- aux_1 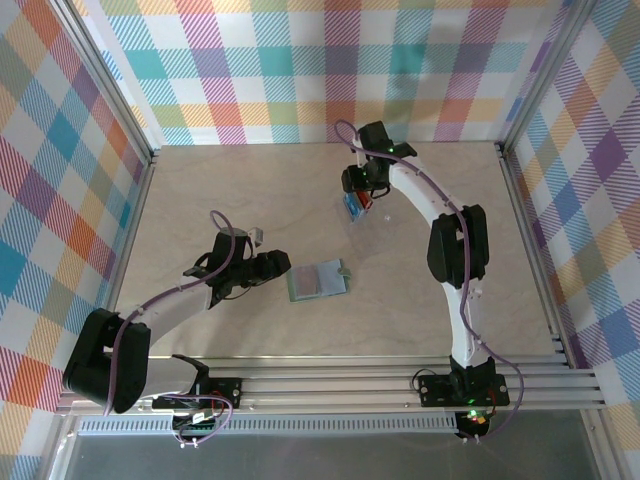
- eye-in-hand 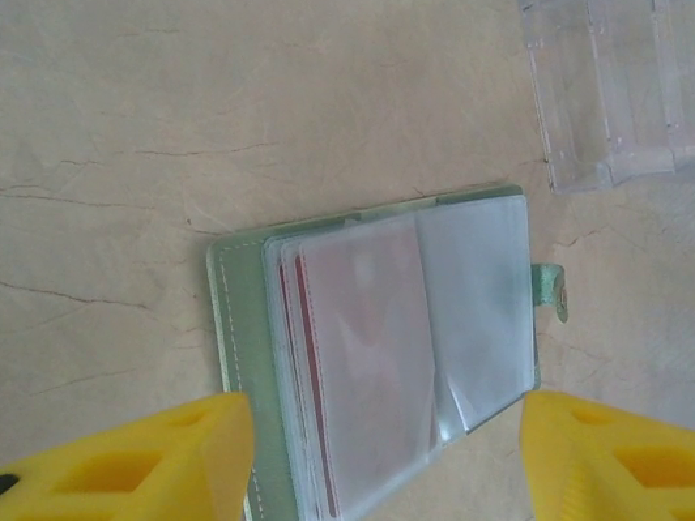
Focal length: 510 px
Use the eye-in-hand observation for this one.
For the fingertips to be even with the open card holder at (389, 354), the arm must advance 8.6 cm.
